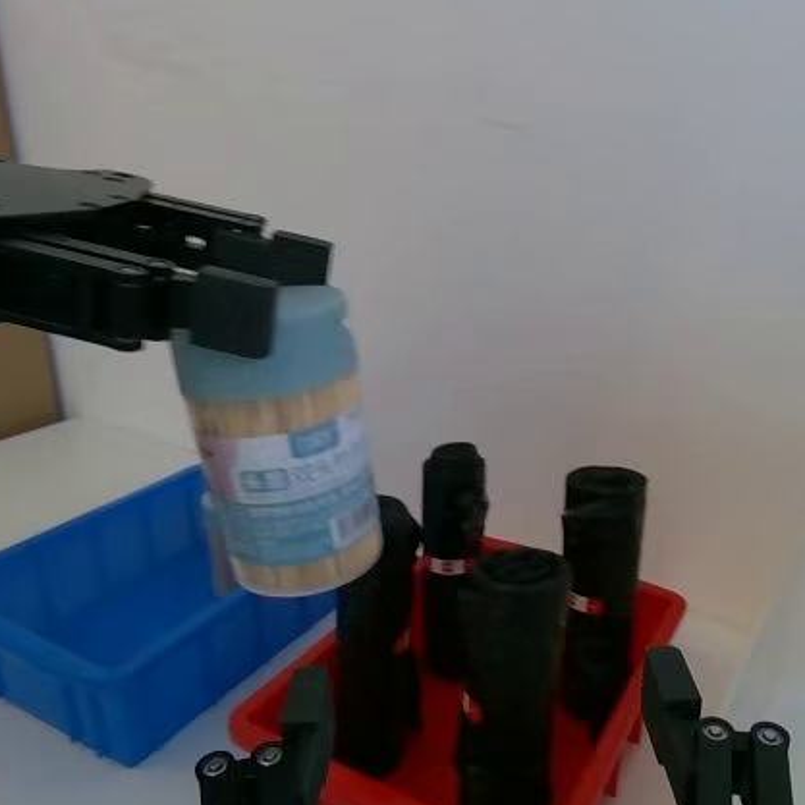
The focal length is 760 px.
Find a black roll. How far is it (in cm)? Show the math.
Position in the image: (514, 591)
Endpoints: (466, 689), (557, 690)
Apparent size = √((557 - 466)² + (690 - 689)²) = 91 px
Actual size ≈ 4.2 cm
Depth = focal length × actual size / apparent size = 760 × 4.2 / 91 = 35.1 cm
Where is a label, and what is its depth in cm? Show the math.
Position in the image: (294, 491)
Endpoints: (219, 507), (371, 479)
Apparent size = √((371 - 219)² + (507 - 479)²) = 155 px
Actual size ≈ 4.3 cm
Depth = focal length × actual size / apparent size = 760 × 4.3 / 155 = 21.1 cm
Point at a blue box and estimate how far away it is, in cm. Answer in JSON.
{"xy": [97, 624], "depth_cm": 55.3}
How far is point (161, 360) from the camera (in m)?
0.81
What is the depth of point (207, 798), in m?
0.13
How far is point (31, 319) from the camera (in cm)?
17.0
